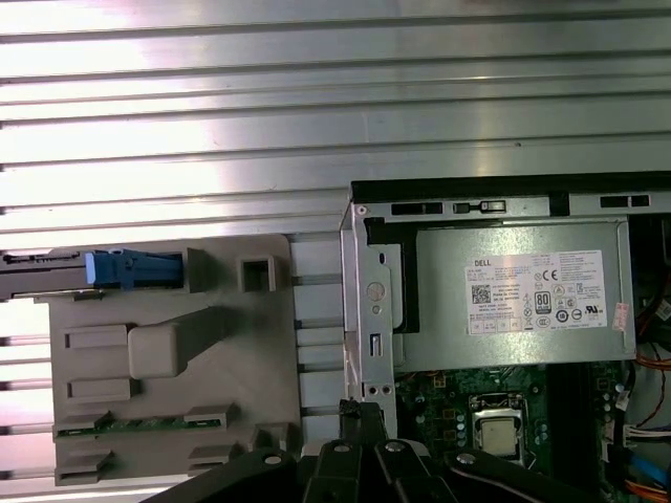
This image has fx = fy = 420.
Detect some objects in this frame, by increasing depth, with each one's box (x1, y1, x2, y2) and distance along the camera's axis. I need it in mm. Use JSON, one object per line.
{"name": "square CPU chip", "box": [480, 417, 518, 457], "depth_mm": 356}
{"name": "green motherboard", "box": [395, 362, 628, 502], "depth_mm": 358}

